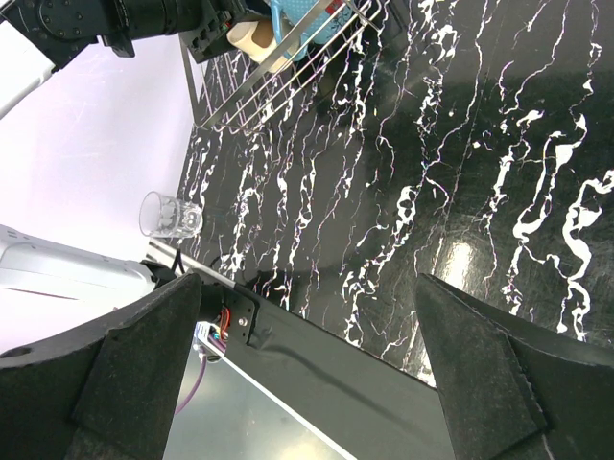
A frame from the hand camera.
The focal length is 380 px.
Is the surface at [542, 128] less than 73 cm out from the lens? Yes
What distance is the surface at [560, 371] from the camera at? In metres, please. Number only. 0.064
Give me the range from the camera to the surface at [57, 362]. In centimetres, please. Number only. 6.6
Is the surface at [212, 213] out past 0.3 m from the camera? Yes
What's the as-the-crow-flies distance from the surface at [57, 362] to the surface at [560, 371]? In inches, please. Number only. 3.5
